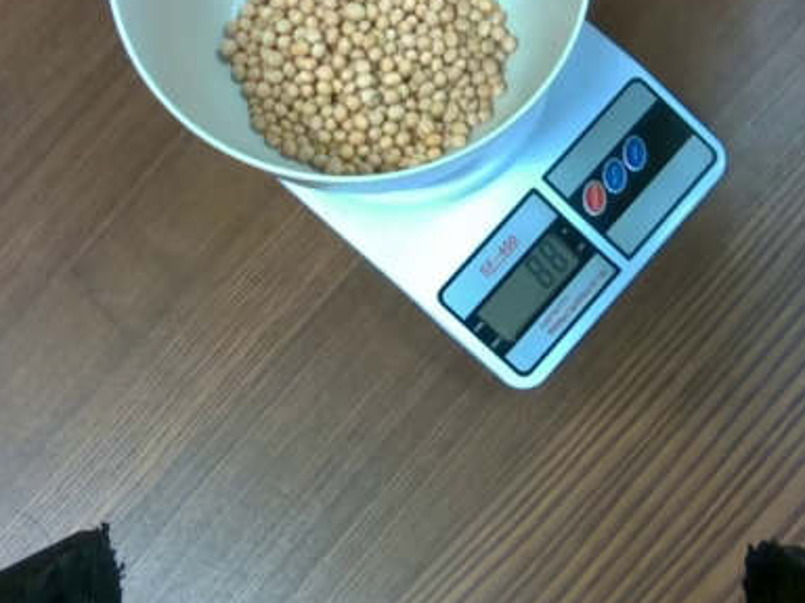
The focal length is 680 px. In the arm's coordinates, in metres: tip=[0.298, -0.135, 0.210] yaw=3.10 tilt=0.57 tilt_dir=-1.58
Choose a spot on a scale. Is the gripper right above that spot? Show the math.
Scale: pixel (512, 246)
Going straight down, the gripper lands at: (459, 460)
Gap right in the picture ≈ 0.024 m
Gap up in the picture ≈ 0.096 m
Picture right, in the arm's axes = (cos(yaw), sin(yaw)) = (cos(3.10), sin(3.10)) = (-0.999, 0.042)
Picture up, in the arm's axes = (-sin(yaw), cos(yaw)) = (-0.042, -0.999)
Move = gap right × picture right + gap up × picture up = 0.024 × (-0.999, 0.042) + 0.096 × (-0.042, -0.999) = (-0.028, -0.095) m
New position = tip + move = (0.298, -0.135) + (-0.028, -0.095) = (0.270, -0.230) m
Distance to move = √((-0.028)² + (-0.095)²) = 0.099 m
Lined up (within 0.02 m)? 0.099 ≥ 0.02, so no
